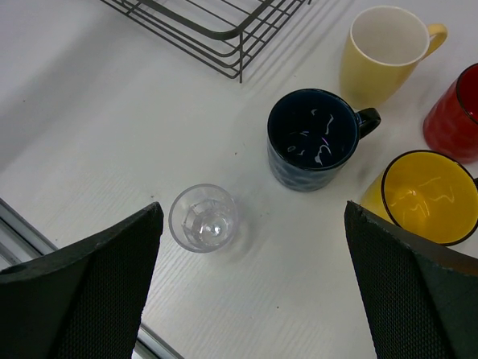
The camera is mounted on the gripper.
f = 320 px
- Which is nearer to the fingertips of the gripper, the cream mug at (382,49) or the bright yellow mug at (430,197)?
- the bright yellow mug
- how far forward along the approach axis is the dark blue mug at (314,138) relative to the finger tips
I need it in mm.
- 181 mm
- How far left or right should I steer the arm to line up with the dark blue mug at (314,138)? I need it in mm.
- 71 mm to the right
